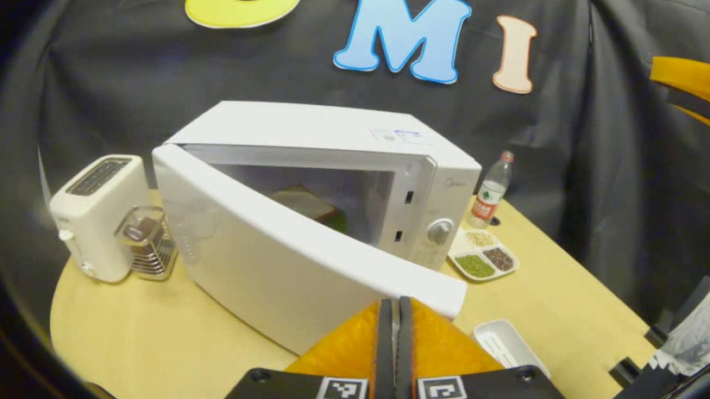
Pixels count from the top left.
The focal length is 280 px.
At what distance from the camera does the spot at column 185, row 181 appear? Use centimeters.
22.7 cm
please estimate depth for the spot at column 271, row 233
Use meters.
0.185 m
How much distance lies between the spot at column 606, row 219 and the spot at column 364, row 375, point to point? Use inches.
44.5 in
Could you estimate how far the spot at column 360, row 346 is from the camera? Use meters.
0.100 m
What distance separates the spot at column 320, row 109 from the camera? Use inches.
20.3 in
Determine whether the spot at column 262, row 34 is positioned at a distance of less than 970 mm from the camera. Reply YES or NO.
YES
